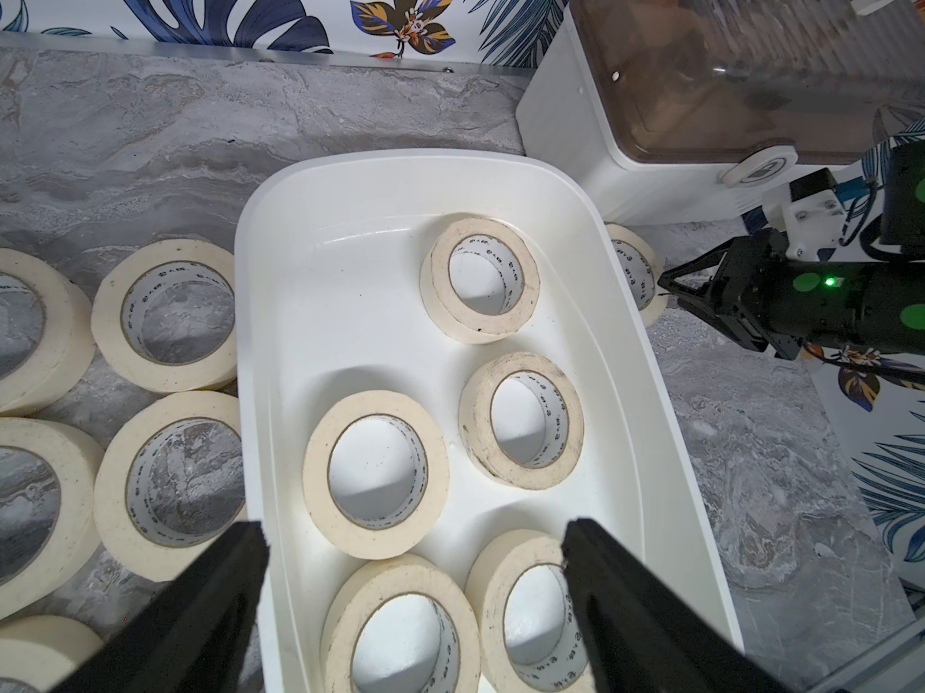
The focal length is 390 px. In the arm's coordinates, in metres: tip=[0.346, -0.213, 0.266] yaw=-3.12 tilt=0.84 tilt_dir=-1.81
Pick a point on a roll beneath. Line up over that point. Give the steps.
Roll beneath: at (39, 648)
Spot straight below the gripper: (334, 491)
Gap right in the picture ≈ -0.172 m
Gap up in the picture ≈ -0.079 m
Picture right, in the arm's axes = (cos(yaw), sin(yaw)) = (cos(-3.12), sin(-3.12)) = (-1.000, -0.022)
Picture up, in the arm's axes = (-sin(yaw), cos(yaw)) = (0.022, -1.000)
Move = gap right × picture right + gap up × picture up = -0.172 × (-1.000, -0.022) + (-0.079) × (0.022, -1.000) = (0.170, 0.083) m
New position = tip + move = (0.346, -0.213) + (0.170, 0.083) = (0.516, -0.130) m
Length of the move = √(0.170² + 0.083²) = 0.189 m
Lined up to begin with (within 0.02 m)? 0.189 ≥ 0.02, so no
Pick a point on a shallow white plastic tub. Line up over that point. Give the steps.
Shallow white plastic tub: at (340, 224)
Spot straight below the gripper: (334, 491)
Gap right in the picture ≈ -0.010 m
Gap up in the picture ≈ 0.225 m
Picture right, in the arm's axes = (cos(yaw), sin(yaw)) = (cos(-3.12), sin(-3.12)) = (-1.000, -0.022)
Picture up, in the arm's axes = (-sin(yaw), cos(yaw)) = (0.022, -1.000)
Move = gap right × picture right + gap up × picture up = -0.010 × (-1.000, -0.022) + 0.225 × (0.022, -1.000) = (0.015, -0.225) m
New position = tip + move = (0.346, -0.213) + (0.015, -0.225) = (0.361, -0.438) m
Length of the move = √(0.015² + (-0.225)²) = 0.225 m
Lined up to begin with (within 0.02 m)? 0.225 ≥ 0.02, so no
